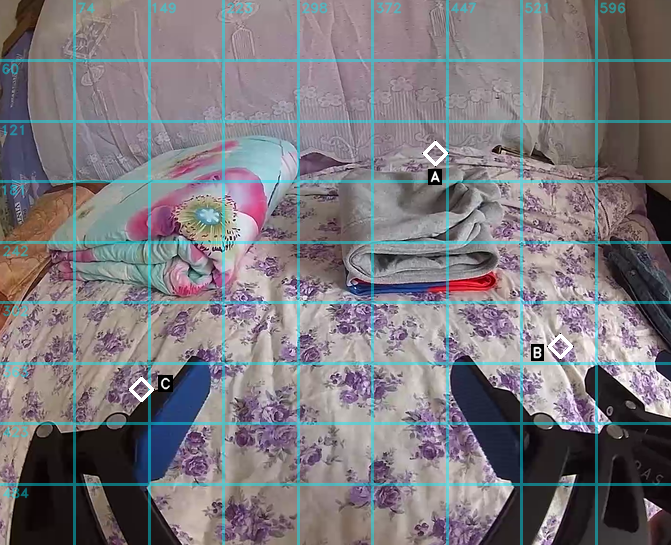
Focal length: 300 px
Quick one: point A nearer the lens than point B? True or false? False
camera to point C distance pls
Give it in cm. 23.6 cm
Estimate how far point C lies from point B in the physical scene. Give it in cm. 48.1 cm
